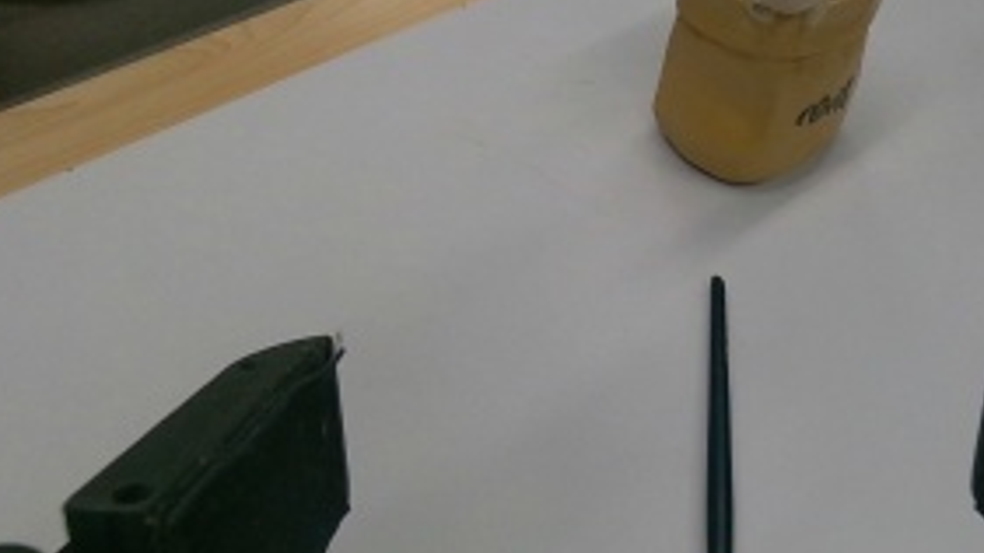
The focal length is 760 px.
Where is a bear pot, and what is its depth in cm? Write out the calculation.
Pixel: (775, 54)
Edges: (674, 21), (858, 66)
Size in the image = sqrt((858 - 674)**2 + (66 - 21)**2) = 189 px
Physical size ~ 7.2 cm
Depth = focal length * physical size / size in the image = 760 * 7.2 / 189 = 29.0 cm
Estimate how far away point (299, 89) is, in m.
0.360
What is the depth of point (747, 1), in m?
0.248
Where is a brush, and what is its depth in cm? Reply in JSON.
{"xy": [716, 488], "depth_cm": 23.5}
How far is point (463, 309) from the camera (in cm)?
28.2
